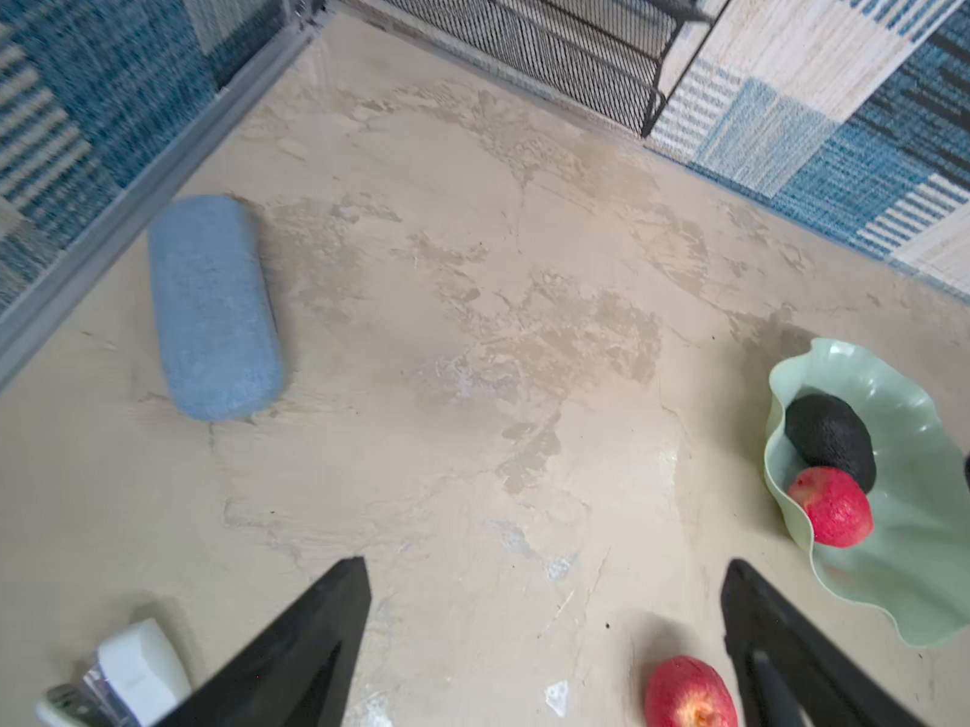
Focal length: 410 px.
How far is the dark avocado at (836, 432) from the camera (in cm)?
36.0
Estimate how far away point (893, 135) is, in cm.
48.6
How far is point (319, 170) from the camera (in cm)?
36.7
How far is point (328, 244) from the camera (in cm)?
34.1
